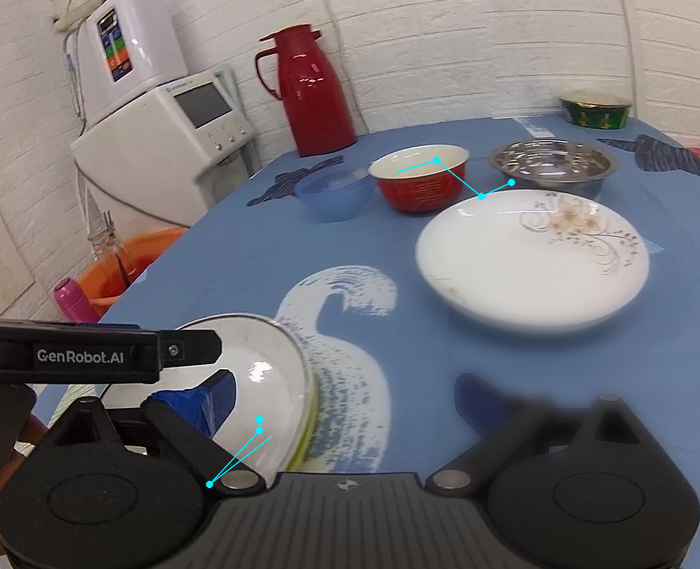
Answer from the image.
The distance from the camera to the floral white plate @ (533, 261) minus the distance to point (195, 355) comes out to 9.3 cm.
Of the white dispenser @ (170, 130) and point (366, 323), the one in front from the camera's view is point (366, 323).
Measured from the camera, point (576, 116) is 54.0 cm away.
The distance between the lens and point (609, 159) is 29.6 cm.
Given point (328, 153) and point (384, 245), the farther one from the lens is point (328, 153).
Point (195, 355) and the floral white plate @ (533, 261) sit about 25.2 cm from each other.
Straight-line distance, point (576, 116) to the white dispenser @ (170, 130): 82.1 cm.
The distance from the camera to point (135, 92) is 62.6 cm.
